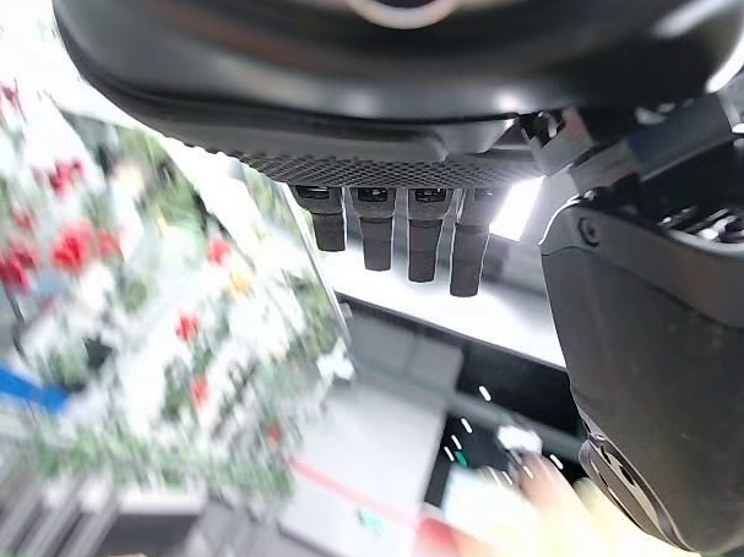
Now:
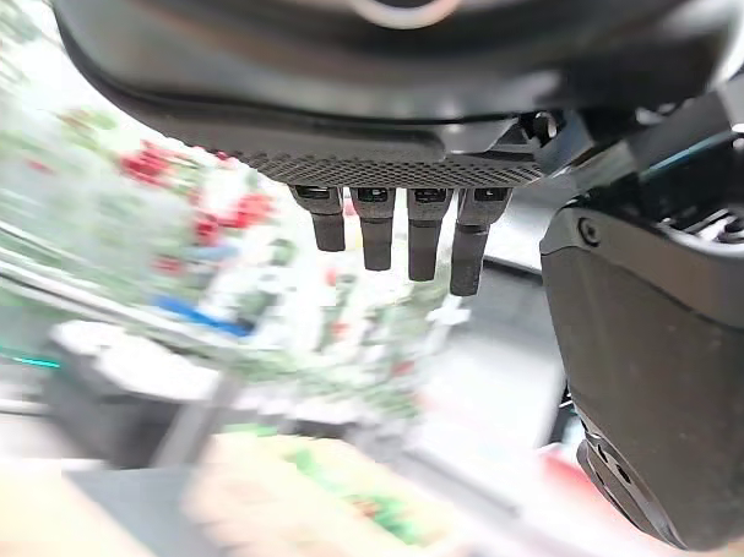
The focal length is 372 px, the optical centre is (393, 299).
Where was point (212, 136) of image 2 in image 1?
on the gripper
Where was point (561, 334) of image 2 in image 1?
on the gripper
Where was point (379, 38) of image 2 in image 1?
on the gripper
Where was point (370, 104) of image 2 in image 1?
on the gripper
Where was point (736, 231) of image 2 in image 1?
on the gripper
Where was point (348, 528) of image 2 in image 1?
out of view
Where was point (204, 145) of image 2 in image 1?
on the gripper
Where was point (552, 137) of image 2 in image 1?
on the gripper
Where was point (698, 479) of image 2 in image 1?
on the gripper
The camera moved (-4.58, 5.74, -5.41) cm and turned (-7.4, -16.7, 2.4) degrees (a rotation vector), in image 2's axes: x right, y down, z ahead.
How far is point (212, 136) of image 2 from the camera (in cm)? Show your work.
Match in image 1: it moves with the camera, so can't triangulate
Depth ≈ 6.1 cm
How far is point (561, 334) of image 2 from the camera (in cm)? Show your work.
Match in image 1: it moves with the camera, so can't triangulate
Depth ≈ 9.0 cm
